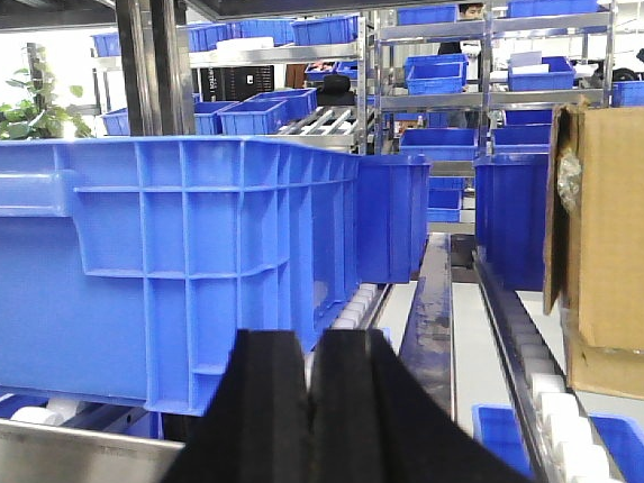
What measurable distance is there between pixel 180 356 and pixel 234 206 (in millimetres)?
101

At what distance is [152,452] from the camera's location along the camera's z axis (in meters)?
0.282

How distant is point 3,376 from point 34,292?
6.7 cm

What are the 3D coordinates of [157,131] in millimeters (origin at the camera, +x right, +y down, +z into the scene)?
(-297, -200, 992)

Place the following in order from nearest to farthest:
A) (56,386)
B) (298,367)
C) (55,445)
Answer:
1. (298,367)
2. (55,445)
3. (56,386)

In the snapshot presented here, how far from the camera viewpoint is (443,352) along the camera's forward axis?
1.362 feet

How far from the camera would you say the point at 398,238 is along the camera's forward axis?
73.7 centimetres

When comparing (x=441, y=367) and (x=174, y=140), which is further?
(x=441, y=367)

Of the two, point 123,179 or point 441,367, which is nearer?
point 123,179

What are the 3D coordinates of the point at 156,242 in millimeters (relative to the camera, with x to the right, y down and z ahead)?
(-101, 0, 336)

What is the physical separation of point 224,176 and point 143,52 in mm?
706

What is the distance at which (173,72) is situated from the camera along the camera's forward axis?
0.972 m

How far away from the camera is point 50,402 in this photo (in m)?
0.383

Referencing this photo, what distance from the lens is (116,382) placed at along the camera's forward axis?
35.9 centimetres

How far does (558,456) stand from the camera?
34.1 cm

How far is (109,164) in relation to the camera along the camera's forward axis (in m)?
0.331

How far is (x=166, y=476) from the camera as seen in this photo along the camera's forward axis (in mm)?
73

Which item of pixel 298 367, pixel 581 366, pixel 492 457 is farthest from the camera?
pixel 581 366

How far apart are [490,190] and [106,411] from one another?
1.740ft

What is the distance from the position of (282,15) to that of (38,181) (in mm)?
811

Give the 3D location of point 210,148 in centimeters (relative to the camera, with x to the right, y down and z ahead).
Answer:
(-6.5, -5.4, 31.8)

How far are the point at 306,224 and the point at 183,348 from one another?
0.482 ft

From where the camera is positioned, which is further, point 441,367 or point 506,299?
point 506,299
